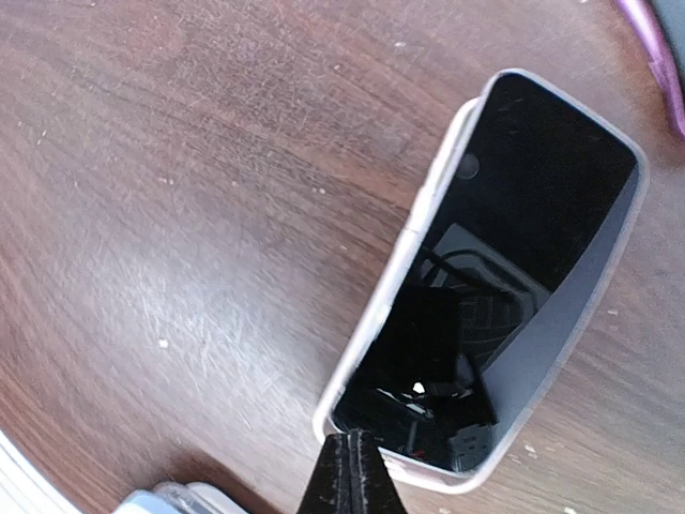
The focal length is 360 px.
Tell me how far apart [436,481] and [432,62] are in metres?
0.18

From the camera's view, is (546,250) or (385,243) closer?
(546,250)

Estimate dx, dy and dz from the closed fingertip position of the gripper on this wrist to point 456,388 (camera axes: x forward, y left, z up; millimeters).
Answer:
(29, -37, 7)

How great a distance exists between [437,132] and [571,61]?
8.1cm

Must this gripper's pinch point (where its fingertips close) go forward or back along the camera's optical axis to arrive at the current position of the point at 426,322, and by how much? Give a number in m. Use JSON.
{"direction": "forward", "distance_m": 0.027}

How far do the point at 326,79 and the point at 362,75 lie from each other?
14mm

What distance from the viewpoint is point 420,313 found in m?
0.12

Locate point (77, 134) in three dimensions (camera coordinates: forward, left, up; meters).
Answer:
(0.139, 0.134, 0.060)

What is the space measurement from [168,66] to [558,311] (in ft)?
0.63

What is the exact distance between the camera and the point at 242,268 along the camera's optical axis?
13.8 centimetres

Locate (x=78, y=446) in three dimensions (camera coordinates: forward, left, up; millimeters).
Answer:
(144, 150, -107)

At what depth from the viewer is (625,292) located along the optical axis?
0.13 m

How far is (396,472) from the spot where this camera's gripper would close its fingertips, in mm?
61

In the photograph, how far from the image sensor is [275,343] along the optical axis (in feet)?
0.45

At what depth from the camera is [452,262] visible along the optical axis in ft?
0.38

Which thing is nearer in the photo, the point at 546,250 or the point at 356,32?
the point at 546,250

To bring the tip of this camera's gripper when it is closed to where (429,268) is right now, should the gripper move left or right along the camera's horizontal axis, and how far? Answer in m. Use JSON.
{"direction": "right", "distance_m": 0.025}

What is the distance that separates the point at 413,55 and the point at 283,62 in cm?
5.4

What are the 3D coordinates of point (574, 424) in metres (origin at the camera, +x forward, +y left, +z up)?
(0.135, -0.107, -0.080)

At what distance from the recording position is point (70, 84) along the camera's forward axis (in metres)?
0.14

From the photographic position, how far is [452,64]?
0.13 metres

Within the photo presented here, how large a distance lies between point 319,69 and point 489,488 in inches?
7.92

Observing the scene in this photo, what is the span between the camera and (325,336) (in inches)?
5.42

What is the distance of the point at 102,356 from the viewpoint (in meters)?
0.14
